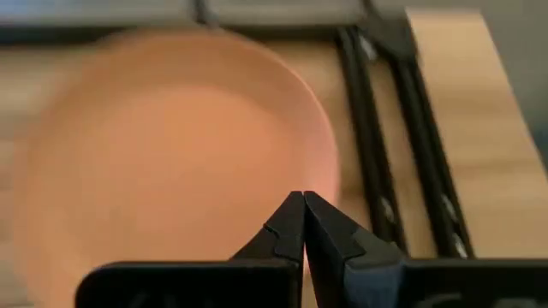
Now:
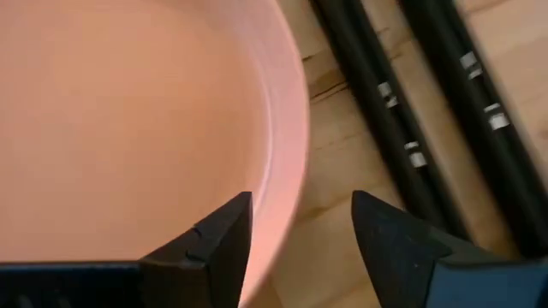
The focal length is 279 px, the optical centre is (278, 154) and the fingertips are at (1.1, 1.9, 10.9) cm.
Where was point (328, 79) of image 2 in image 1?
[353, 191]
